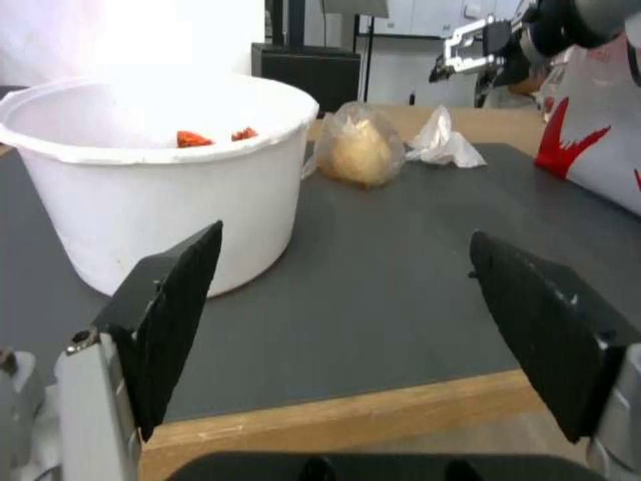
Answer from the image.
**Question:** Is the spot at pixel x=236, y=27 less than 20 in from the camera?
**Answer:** No

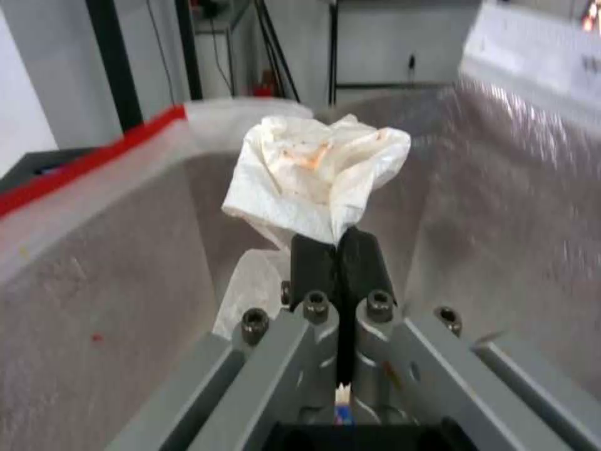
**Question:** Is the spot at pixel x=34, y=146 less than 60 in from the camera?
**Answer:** Yes

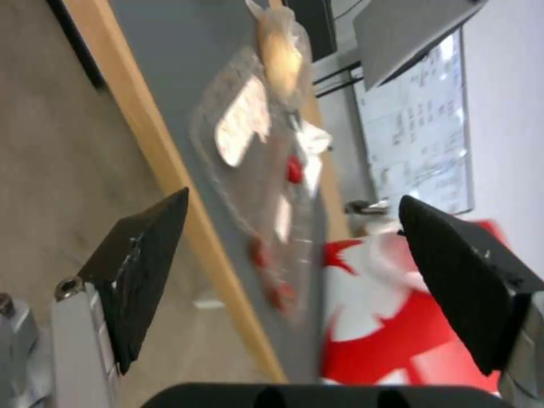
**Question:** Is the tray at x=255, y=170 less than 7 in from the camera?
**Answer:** No

